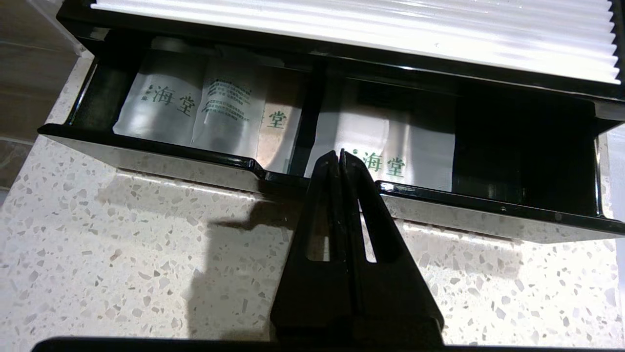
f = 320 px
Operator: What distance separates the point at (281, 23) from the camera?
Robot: The scene depth at the point at (281, 23) is 11.6 centimetres.
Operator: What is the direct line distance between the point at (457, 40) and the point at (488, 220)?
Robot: As the crow flies, the point at (457, 40) to the point at (488, 220) is 6.8 centimetres.
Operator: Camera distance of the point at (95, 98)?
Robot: The point at (95, 98) lies at roughly 13.8 centimetres from the camera.
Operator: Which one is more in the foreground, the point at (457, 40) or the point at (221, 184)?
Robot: In the comparison between the point at (457, 40) and the point at (221, 184), the closer to the camera is the point at (457, 40).
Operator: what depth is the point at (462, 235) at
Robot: The scene depth at the point at (462, 235) is 15.9 centimetres.
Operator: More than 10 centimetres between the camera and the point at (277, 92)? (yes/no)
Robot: Yes.
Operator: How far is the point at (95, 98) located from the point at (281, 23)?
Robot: Going straight from the point at (95, 98) to the point at (281, 23) covers 9.0 centimetres.
